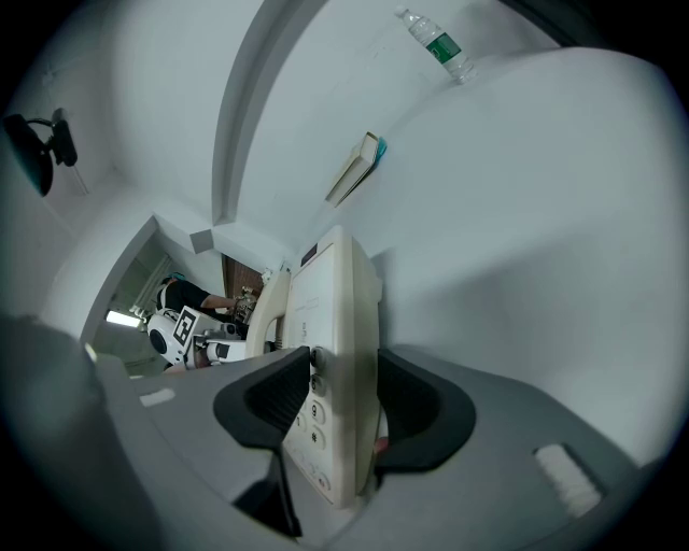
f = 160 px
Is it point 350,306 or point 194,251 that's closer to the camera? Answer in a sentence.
That would be point 350,306.
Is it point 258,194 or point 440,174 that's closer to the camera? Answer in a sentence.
That would be point 440,174.
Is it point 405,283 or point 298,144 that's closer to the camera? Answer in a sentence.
That would be point 405,283.
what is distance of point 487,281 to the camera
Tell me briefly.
Close to 0.084 m.
